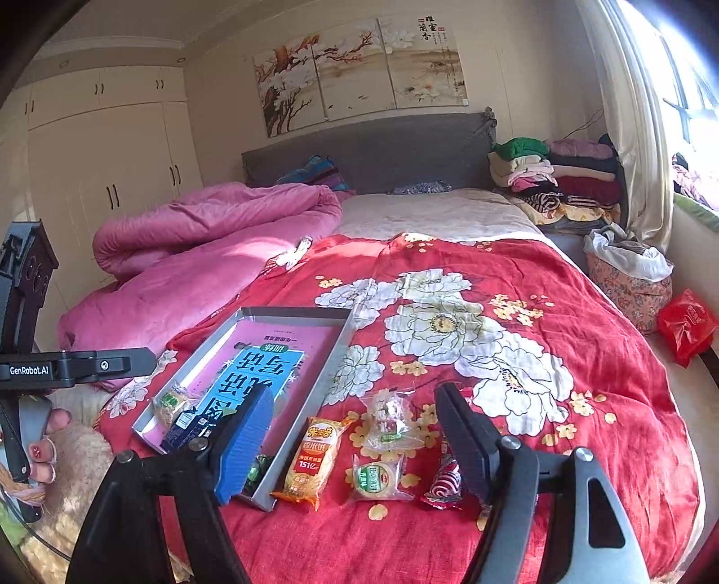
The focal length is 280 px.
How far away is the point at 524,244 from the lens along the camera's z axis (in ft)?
1.905

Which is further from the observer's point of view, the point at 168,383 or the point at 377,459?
the point at 168,383

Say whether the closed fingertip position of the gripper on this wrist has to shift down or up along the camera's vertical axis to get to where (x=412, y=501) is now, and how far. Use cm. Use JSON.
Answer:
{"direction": "down", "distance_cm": 12.1}

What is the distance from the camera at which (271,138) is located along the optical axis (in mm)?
2104

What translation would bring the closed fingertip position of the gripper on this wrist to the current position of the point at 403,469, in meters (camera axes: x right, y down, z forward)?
(0.039, 0.095, 0.076)

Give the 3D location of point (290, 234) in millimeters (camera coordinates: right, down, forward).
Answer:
(-204, -248, 817)

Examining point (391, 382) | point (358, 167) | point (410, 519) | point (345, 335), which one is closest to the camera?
point (410, 519)

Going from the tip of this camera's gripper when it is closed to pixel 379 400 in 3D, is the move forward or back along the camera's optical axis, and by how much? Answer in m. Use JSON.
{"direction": "forward", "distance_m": 0.128}

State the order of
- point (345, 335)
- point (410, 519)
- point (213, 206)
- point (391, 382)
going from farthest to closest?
point (213, 206)
point (345, 335)
point (391, 382)
point (410, 519)

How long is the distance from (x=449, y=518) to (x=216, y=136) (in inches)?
127.11

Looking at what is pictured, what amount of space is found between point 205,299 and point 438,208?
1.042m

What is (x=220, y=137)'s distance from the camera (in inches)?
85.17

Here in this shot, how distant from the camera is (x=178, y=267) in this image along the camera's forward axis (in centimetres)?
60.7

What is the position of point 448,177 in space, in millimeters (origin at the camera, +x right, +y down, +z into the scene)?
(671, -1000, 1762)

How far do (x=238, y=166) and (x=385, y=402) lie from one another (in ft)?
9.372

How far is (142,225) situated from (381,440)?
36.37 inches

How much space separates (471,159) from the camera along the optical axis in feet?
5.435

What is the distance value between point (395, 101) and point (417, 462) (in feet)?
7.896

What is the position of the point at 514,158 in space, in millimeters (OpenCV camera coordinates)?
(959, -944, 1273)

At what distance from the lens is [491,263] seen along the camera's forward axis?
0.556 meters

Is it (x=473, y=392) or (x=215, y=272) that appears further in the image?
(x=215, y=272)

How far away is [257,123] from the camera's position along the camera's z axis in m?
2.044

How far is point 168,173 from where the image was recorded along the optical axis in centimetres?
200.8

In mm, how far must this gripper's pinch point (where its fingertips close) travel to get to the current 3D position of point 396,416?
127

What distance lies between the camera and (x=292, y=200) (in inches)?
37.26

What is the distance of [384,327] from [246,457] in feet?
1.114

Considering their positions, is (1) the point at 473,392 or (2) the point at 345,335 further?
(2) the point at 345,335
